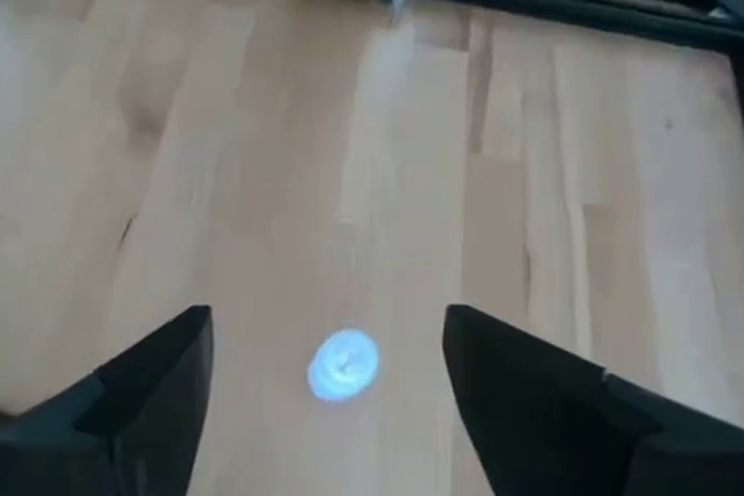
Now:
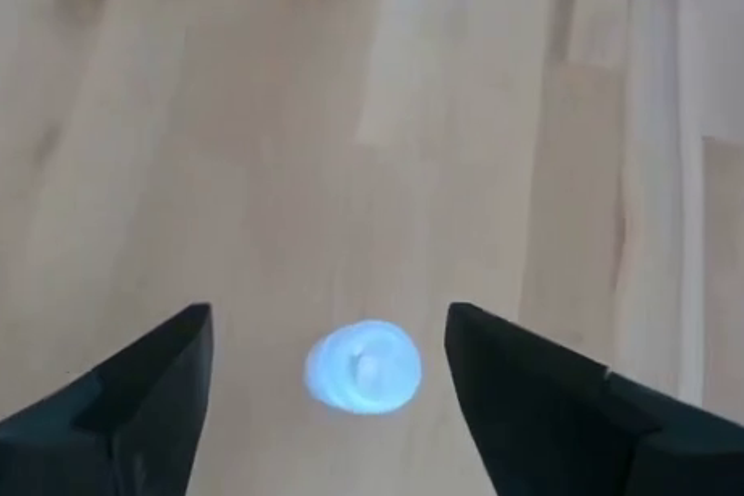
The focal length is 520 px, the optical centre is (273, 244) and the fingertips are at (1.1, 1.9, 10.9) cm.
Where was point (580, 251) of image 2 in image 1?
[498, 281]
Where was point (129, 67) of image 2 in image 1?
[180, 177]
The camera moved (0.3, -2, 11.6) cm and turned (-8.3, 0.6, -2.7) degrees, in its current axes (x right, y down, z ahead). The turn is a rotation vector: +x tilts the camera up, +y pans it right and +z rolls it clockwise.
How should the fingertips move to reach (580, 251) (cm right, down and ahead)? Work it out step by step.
Match in image 1: (498, 281)
Lens distortion: small
Corrected for the turn = (498, 281) rotated by (8.3, -0.6, 2.7) degrees = (491, 216)
Shift in x = 491 − 580 = -89 px
Pixels from centre = 491 − 273 = 218 px
Depth = (focal length × move right − pixels from centre × move ahead) / shift = (520 × 0.3 − 218 × 11.6) / (-89) = (156 − 2528.8) / (-89) = -2372.8 / (-89) = 26.7 cm
Right of the camera = (x − centre x) × depth / focal length = (580 − 273) × 26.7 / 520 = 15.8 cm
Down from the camera = (y − centre y) × depth / focal length = (251 − 244) × 26.7 / 520 = 0.4 cm
Offset = (right, down, depth) − fingertips = (15.8, 0.4, 26.7) − (1.1, 1.9, 10.9) = (14.7, -1.5, 15.8) cm
Between the fingers? no
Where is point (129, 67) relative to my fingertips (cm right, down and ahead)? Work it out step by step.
Match in image 1: (180, 177)
Lens distortion: small
Corrected for the turn = (180, 177) rotated by (8.3, -0.6, 2.7) degrees = (177, 94)
Shift in x = 177 − 129 = 48 px
Pixels from centre = 177 − 273 = -96 px
Depth = (focal length × move right − pixels from centre × move ahead) / shift = (520 × 0.3 − (-96) × 11.6) / 48 = (156 − (-1113.6)) / 48 = 1269.6 / 48 = 26.4 cm
Right of the camera = (x − centre x) × depth / focal length = (129 − 273) × 26.4 / 520 = -7.3 cm
Down from the camera = (y − centre y) × depth / focal length = (67 − 244) × 26.4 / 520 = -9.0 cm
Offset = (right, down, depth) − fingertips = (-7.3, -9.0, 26.4) − (1.1, 1.9, 10.9) = (-8.4, -10.9, 15.5) cm
Between the fingers? no
